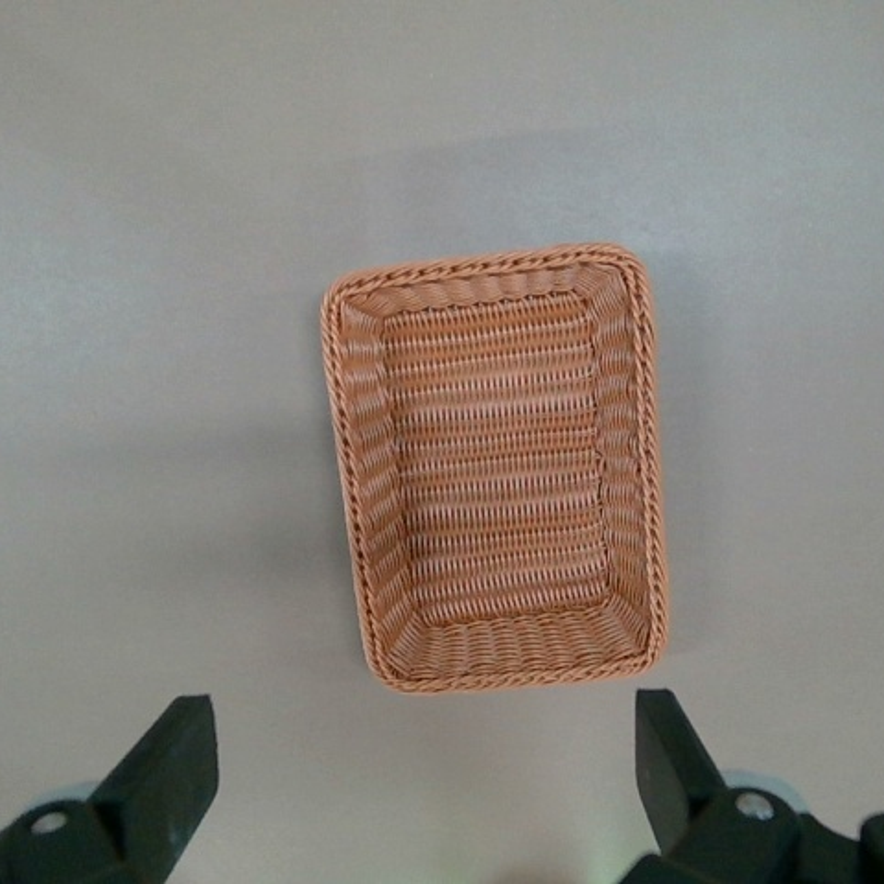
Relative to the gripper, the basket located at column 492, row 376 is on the right.
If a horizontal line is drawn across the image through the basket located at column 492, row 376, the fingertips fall below it.
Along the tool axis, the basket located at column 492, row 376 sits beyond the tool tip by 0.432 m.
